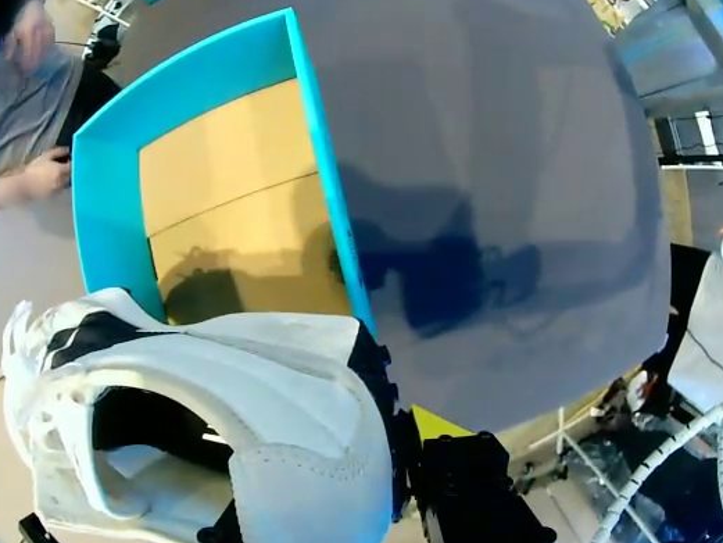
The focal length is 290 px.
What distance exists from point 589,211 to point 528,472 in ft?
5.628

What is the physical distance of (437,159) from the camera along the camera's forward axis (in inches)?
13.58

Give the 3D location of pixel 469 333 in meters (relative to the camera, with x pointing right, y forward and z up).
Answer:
(0.147, 0.374, -0.084)

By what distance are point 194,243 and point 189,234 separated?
0.017 meters

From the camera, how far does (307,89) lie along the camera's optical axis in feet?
0.636

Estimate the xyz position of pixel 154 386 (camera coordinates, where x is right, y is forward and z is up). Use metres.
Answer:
(-0.063, 0.067, -0.033)

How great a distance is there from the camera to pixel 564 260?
361mm

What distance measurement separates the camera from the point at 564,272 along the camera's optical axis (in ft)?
1.194

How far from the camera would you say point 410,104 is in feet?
1.099

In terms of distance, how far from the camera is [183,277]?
13.99 inches

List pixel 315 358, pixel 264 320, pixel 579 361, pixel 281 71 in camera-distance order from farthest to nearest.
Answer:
pixel 579 361, pixel 281 71, pixel 264 320, pixel 315 358

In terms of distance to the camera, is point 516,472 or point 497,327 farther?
point 516,472

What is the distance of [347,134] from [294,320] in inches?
11.41

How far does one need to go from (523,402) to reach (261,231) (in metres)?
0.471

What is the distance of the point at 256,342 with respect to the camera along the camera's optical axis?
0.103 metres

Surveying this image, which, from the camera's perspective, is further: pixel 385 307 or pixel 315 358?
pixel 385 307

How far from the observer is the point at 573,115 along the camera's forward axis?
13.02 inches
